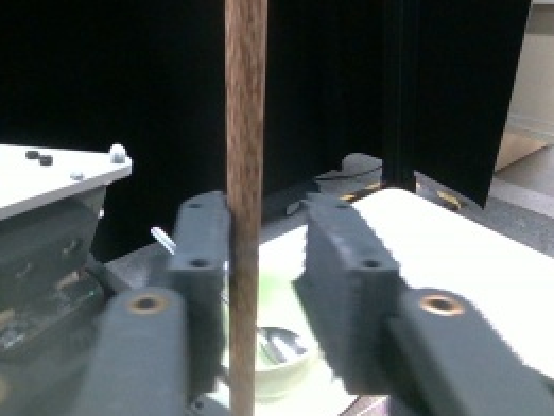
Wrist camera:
Give the depth of point <132, 272> relative to the camera.
(1) 2.2 meters
(2) 0.6 meters
(3) 1.5 meters
(4) 1.0 meters
(3)
Distance between point <122, 136> and point <552, 105> please
(1) 0.7 meters
(2) 1.4 meters
(3) 2.8 meters
(4) 0.3 meters
(2)
Please identify which of point <552, 105> and point <68, 68> is nearest the camera.
(1) point <552, 105>
(2) point <68, 68>
(2)
If you measured from the camera, would point <417, 96> or point <122, 136> be closer?
(1) point <417, 96>
(2) point <122, 136>
(2)
